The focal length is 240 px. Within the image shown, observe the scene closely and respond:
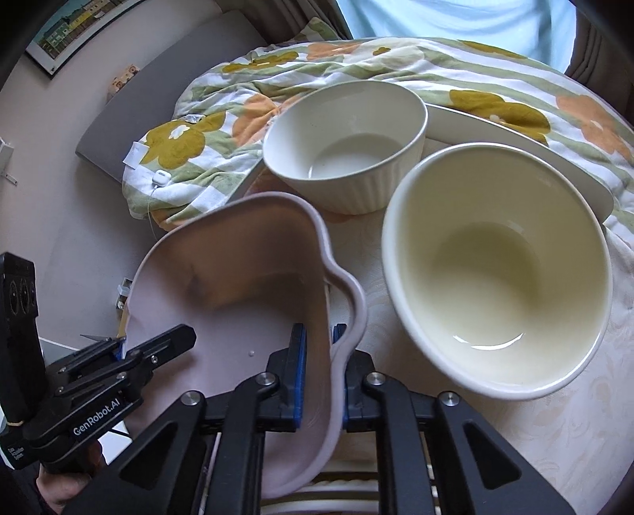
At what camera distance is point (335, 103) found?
180 mm

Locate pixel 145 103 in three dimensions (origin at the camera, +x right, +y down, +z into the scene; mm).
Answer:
(-693, -666, 617)

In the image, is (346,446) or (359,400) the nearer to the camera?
(359,400)

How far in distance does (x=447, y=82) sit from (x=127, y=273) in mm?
1365

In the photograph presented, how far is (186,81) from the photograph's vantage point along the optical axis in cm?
70.7

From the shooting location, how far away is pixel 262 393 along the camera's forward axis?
7.1 centimetres

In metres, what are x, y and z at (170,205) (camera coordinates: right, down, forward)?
(-0.382, -0.167, 0.537)

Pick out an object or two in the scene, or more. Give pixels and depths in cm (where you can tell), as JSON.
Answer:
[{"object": "flat white rectangular tray", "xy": [561, 161]}, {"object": "ribbed white ceramic bowl", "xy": [349, 147], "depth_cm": 19.2}, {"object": "smooth cream ceramic bowl", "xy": [495, 269], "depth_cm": 11.6}, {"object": "wavy-rimmed pink ceramic dish", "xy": [238, 301], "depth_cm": 17.0}]

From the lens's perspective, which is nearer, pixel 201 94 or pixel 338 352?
pixel 338 352

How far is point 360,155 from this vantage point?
0.602 ft

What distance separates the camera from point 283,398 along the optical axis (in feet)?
0.23

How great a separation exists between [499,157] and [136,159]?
86.3 centimetres

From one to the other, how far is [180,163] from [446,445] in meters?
0.73

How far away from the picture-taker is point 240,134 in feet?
1.94

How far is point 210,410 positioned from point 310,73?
0.83 m

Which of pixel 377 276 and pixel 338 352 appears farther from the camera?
pixel 377 276

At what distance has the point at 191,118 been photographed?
2.080ft

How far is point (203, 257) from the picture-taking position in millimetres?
157
